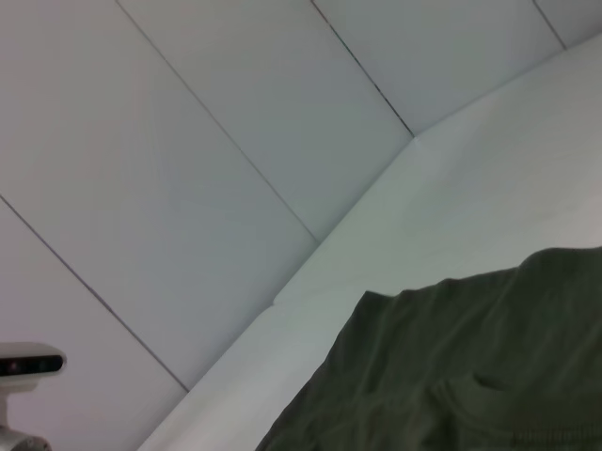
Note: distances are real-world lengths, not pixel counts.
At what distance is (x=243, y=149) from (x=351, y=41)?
40.1 centimetres

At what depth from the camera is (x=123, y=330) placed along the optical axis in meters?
0.951

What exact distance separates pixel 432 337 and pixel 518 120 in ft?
1.735

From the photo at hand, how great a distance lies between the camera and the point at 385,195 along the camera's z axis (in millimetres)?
1113

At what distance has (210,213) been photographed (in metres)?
1.081

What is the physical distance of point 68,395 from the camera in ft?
2.913

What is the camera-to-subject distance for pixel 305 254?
1176 mm

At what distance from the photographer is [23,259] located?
2.937 feet

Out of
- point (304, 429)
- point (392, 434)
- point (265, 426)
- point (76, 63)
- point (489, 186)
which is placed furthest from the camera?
point (76, 63)

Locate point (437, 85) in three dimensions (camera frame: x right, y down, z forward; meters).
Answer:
(0.293, -0.319, 1.277)

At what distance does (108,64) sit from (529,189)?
0.756 m

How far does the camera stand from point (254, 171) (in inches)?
45.50

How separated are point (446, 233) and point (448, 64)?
0.638 m

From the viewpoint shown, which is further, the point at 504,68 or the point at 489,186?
the point at 504,68

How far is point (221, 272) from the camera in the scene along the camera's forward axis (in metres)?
1.066

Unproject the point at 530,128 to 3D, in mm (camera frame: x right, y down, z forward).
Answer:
(325, -146, 832)

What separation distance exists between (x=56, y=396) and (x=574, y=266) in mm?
764

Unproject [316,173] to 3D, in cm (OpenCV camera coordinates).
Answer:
(2.2, -12.1, 123.8)

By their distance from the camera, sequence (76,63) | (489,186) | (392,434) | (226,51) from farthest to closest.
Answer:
(226,51), (76,63), (489,186), (392,434)

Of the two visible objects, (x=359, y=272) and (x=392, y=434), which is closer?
(x=392, y=434)

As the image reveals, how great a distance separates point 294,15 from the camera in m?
1.287

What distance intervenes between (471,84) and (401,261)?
2.095 feet

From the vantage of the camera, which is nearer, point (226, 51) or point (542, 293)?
point (542, 293)
